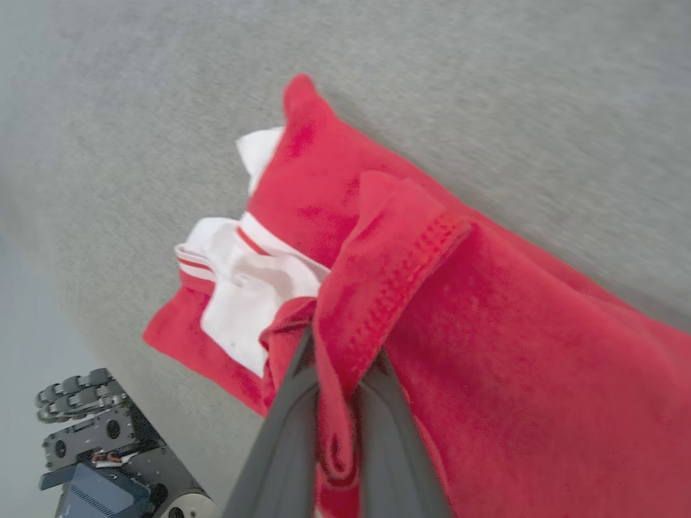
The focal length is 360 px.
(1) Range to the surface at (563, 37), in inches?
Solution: 6.4 inches
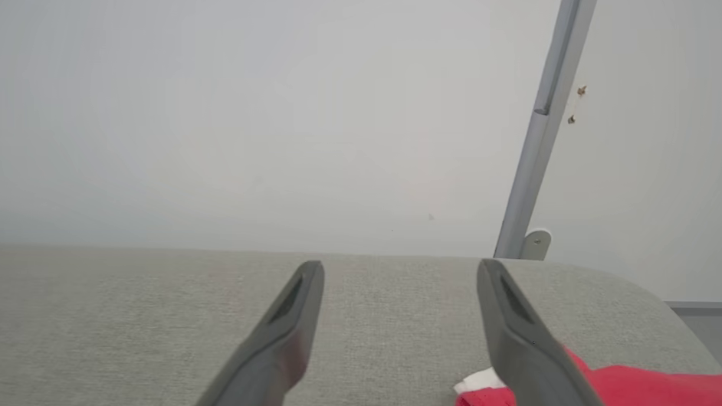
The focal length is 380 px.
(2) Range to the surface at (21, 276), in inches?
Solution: 14.1 inches
